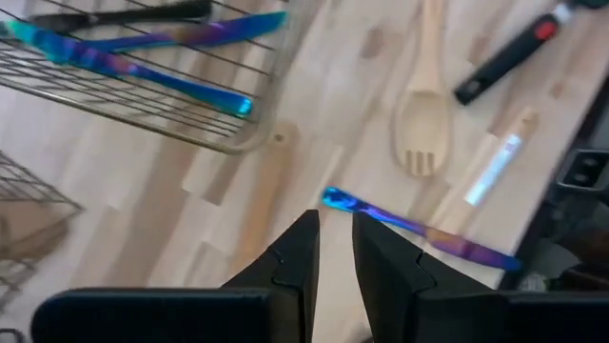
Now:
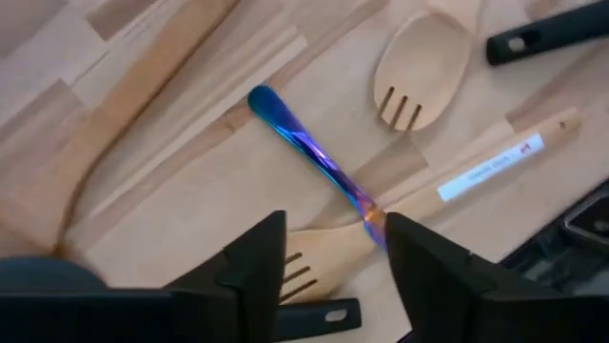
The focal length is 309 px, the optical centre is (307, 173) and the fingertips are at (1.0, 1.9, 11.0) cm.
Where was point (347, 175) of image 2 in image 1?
[402, 217]
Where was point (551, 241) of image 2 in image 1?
[555, 196]
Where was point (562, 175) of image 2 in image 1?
[542, 151]
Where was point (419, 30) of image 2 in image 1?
[408, 108]
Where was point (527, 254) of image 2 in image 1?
[543, 209]
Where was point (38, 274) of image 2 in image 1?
out of view
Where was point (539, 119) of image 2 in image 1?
[509, 123]
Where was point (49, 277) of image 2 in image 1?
out of view
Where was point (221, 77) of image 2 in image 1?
[299, 195]
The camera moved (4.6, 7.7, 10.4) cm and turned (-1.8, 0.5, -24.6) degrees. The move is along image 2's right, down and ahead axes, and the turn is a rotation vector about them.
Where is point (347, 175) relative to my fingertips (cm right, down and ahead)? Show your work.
In image 1: (402, 217)
Lens distortion: small
Without the rotation = (402, 217) rotated by (1.8, -0.5, 24.6) degrees = (374, 242)
Disparity in y = 242 - 175 = 67 px
Pixels from centre = 242 - 173 = 69 px
Depth = (focal length * move down - pixels from centre * move ahead) / disparity = (309 * 7.7 - 69 * 10.4) / 67 = (2379.3 - 717.6) / 67 = 1661.7 / 67 = 24.8 cm
Right of the camera = (x - centre x) * depth / focal length = (347 - 307) * 24.8 / 309 = 3.2 cm
Down from the camera = (y - centre y) * depth / focal length = (175 - 173) * 24.8 / 309 = 0.2 cm
From the fingertips = (right, down, depth) - fingertips = (3.2, 0.2, 24.8) - (1.0, 1.9, 11.0) = (2.2, -1.7, 13.8) cm
Between the fingers? no
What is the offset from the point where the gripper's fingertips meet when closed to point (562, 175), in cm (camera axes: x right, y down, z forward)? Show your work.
In image 1: (542, 151)
Lens distortion: small
Without the rotation = (542, 151) rotated by (1.8, -0.5, 24.6) degrees = (527, 240)
Disparity in y = 240 - 175 = 65 px
Pixels from centre = 240 - 173 = 67 px
Depth = (focal length * move down - pixels from centre * move ahead) / disparity = (309 * 7.7 - 67 * 10.4) / 65 = (2379.3 - 696.8) / 65 = 1682.5 / 65 = 25.9 cm
Right of the camera ~ 21.8 cm
Down from the camera ~ 0.2 cm
From the fingertips = (right, down, depth) - fingertips = (21.8, 0.2, 25.9) - (1.0, 1.9, 11.0) = (20.8, -1.7, 14.9) cm
Between the fingers? no
